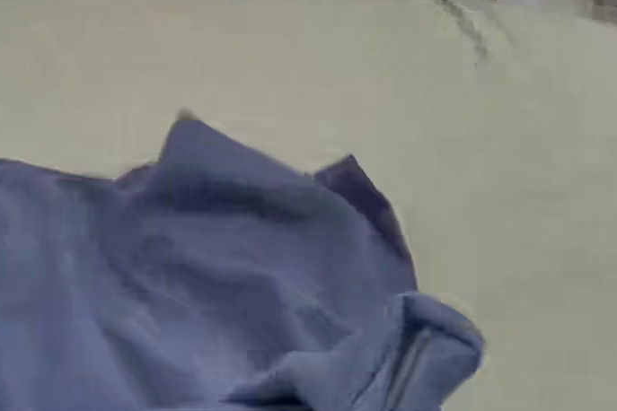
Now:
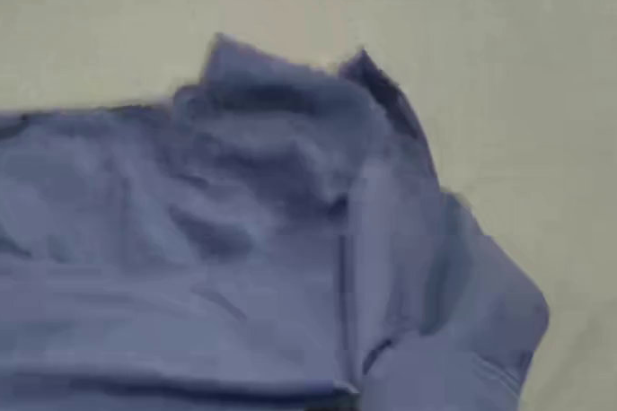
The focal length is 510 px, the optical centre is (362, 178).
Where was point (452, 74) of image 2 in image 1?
[438, 167]
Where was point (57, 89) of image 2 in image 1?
[2, 127]
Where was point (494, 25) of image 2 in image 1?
[482, 104]
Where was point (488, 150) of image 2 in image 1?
[476, 272]
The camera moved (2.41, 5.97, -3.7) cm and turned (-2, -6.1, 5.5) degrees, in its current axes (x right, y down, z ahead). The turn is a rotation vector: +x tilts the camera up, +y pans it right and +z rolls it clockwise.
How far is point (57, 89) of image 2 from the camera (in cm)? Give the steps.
Match in image 1: (2, 127)
Lens distortion: too large to triangulate
Estimated depth ≈ 45.1 cm
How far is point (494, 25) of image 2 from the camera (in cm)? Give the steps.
Match in image 1: (482, 104)
Lens distortion: too large to triangulate
Estimated depth ≈ 53.4 cm
